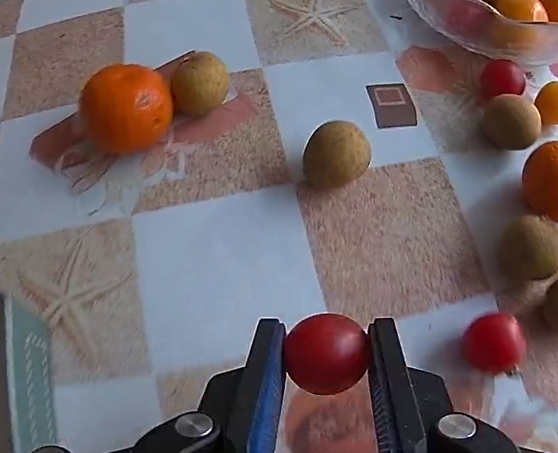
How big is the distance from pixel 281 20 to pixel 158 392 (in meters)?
0.18

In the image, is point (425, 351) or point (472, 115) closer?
point (425, 351)

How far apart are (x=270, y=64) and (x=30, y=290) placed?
14.6cm

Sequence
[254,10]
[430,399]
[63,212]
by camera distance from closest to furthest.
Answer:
[430,399] → [63,212] → [254,10]

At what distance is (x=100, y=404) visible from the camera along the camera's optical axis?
159 mm

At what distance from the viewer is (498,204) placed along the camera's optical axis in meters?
0.19

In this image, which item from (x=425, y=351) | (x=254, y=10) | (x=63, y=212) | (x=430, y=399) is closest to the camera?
(x=430, y=399)

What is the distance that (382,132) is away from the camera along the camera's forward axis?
20.6 cm

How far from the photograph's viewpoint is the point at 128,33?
0.23 meters

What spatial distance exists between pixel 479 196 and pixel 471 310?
0.05 m

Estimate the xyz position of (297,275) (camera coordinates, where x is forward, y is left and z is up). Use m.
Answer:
(0.180, -0.007, -0.018)

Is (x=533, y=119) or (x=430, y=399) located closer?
(x=430, y=399)

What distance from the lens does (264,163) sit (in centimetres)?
19.9

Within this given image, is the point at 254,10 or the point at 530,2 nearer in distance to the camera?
the point at 530,2

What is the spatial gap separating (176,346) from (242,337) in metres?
0.02

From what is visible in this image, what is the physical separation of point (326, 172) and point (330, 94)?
0.173 ft

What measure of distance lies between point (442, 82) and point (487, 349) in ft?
0.43

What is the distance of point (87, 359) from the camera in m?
0.17

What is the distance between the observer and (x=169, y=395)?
6.33 inches

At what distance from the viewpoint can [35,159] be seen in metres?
0.20

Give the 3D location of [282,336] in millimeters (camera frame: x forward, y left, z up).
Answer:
(117, -1, -27)

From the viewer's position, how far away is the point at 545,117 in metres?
0.20

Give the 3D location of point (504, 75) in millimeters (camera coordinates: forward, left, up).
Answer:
(201, -104, 71)
